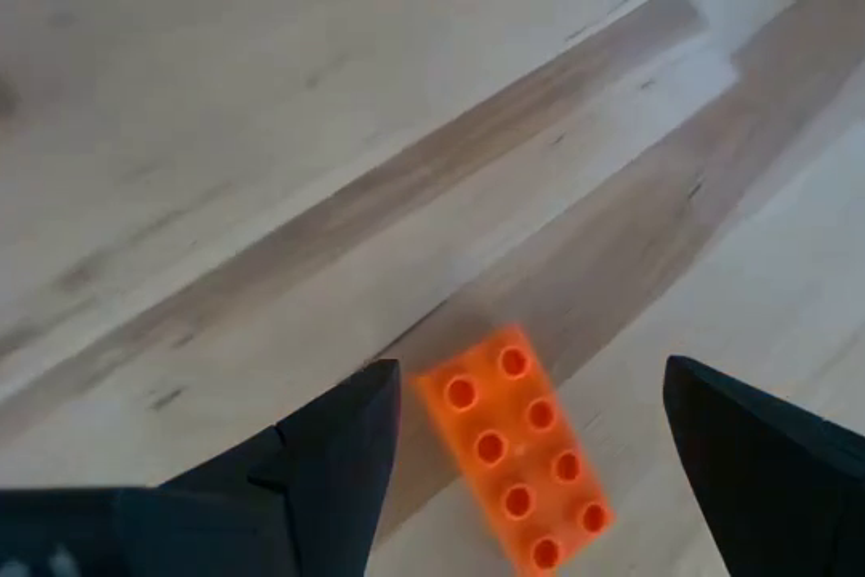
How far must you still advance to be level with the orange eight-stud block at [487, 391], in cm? ~2.4 cm.
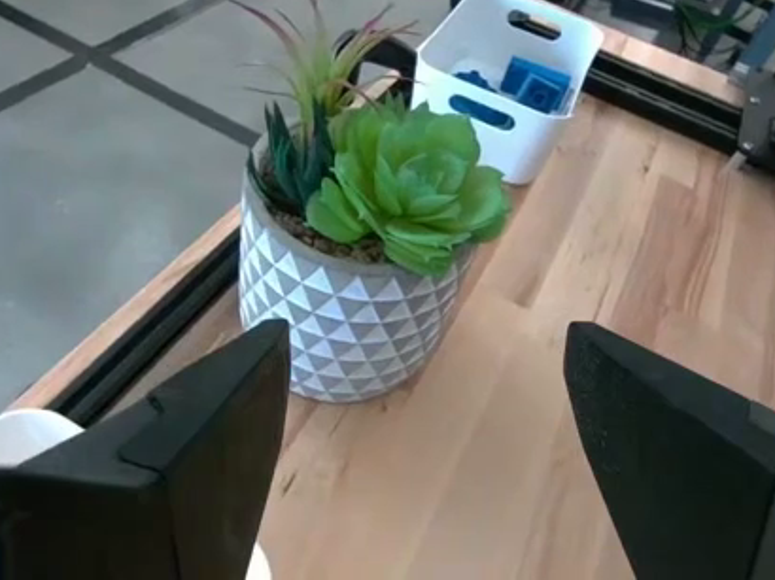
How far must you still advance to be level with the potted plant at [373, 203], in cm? ~17.1 cm.
